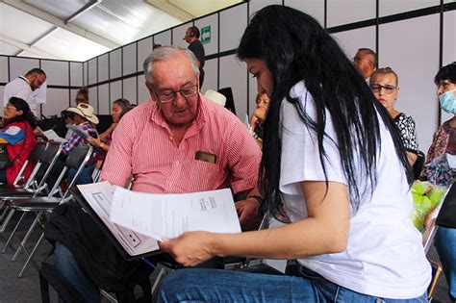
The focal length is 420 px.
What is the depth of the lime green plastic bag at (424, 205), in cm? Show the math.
Endpoints: (441, 186), (420, 232)
Actual size ≈ 16.6 cm
Apparent size = sqrt((441 - 420)^2 + (232 - 186)^2) = 51 px
Distance = focal length * actual size / apparent size = 420 * 16.6 / 51 = 136.7 cm
